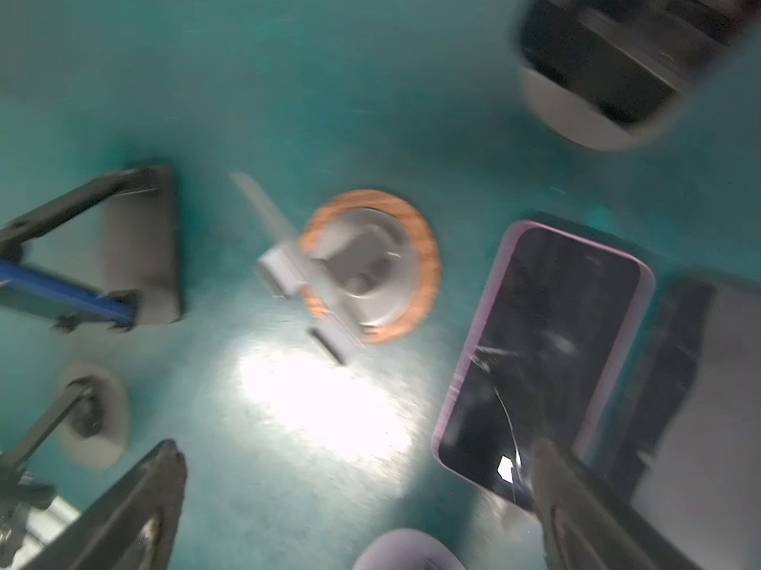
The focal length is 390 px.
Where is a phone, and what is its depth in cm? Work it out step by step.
Pixel: (569, 289)
Edge pixels: (487, 489), (588, 240)
Size in the image = sqrt((588 - 487)**2 + (489 - 240)**2) = 269 px
True size ~ 14.9 cm
Depth = focal length * true size / size in the image = 390 * 14.9 / 269 = 21.6 cm
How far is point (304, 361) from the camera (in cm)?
27.2
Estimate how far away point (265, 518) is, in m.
0.28
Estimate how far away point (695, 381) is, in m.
0.20
